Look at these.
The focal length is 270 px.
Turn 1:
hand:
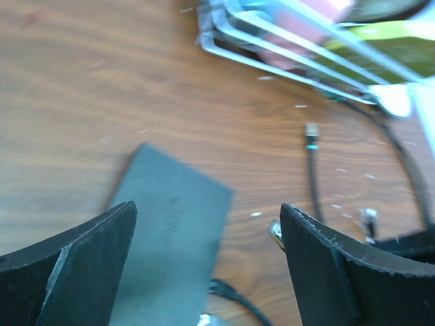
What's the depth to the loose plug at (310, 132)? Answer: 389 millimetres
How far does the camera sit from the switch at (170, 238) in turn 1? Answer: 211 millimetres
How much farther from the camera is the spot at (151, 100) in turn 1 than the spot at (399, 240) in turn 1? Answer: 86 millimetres
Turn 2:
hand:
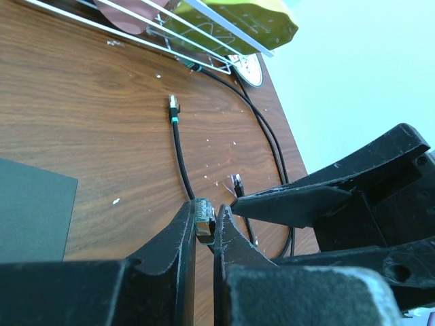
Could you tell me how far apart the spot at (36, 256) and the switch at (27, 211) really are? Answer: 31 millimetres
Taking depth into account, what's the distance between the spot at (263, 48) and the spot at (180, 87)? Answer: 154 millimetres
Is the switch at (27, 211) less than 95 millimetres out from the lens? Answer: no
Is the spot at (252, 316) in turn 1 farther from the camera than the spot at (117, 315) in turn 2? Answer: yes
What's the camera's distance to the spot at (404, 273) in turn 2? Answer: 124 millimetres
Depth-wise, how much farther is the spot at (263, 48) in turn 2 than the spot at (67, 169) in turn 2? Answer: 207 millimetres
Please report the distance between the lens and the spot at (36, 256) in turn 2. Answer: 171 millimetres
